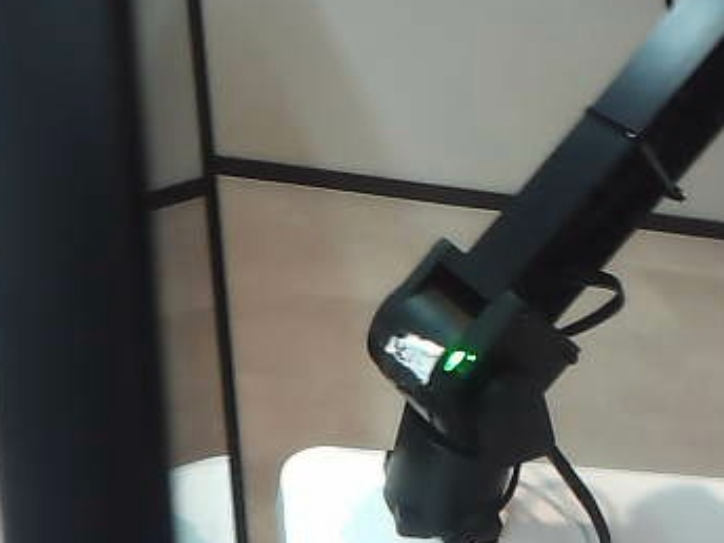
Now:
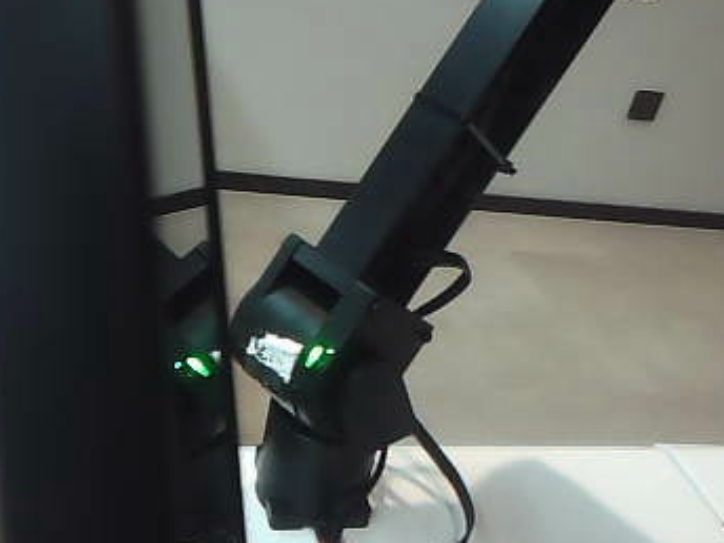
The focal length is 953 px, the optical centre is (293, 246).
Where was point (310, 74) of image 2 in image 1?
[440, 79]
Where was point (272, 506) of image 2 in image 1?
[401, 512]
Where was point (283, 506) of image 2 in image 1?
[412, 513]
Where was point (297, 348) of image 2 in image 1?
[438, 351]
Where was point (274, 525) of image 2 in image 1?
[402, 531]
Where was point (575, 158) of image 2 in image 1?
[716, 176]
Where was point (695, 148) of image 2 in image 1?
out of view
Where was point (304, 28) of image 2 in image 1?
[436, 33]
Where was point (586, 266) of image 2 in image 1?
[722, 289]
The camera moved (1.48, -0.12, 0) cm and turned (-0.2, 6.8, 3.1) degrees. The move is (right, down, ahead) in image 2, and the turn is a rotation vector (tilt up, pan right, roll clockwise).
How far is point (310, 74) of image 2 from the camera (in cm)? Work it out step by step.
In image 1: (440, 79)
Lens distortion: small
Corrected for the turn = (440, 79) rotated by (0.2, -6.8, -3.1) degrees = (317, 73)
Parallax in x = 317 − 310 = 7 px, too small to triangulate
Depth ≈ 231.4 cm
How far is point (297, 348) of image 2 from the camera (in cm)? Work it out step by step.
In image 1: (438, 351)
Lens distortion: small
Corrected for the turn = (438, 351) rotated by (0.2, -6.8, -3.1) degrees = (329, 342)
Parallax in x = 329 − 297 = 32 px
Pixels from centre = 329 − 293 = 36 px
Depth = (focal length × move right − pixels from centre × move ahead) / parallax = (953 × 1.48 − 36 × 0) / 32 = (1410.44 − 0) / 32 = 1410.44 / 32 = 44.1 cm
